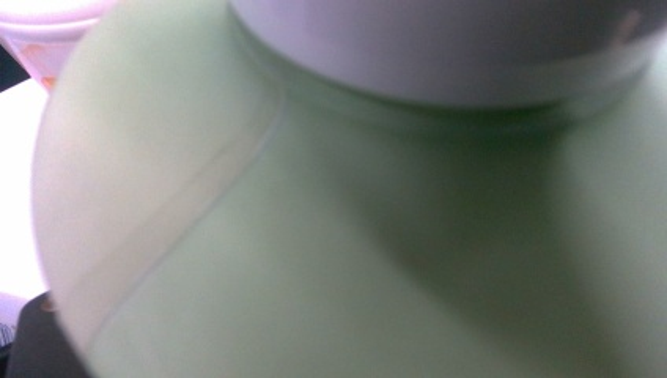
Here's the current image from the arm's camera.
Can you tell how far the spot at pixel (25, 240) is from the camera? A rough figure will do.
23cm
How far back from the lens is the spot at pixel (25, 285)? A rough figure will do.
21cm
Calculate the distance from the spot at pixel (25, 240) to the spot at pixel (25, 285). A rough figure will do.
3cm
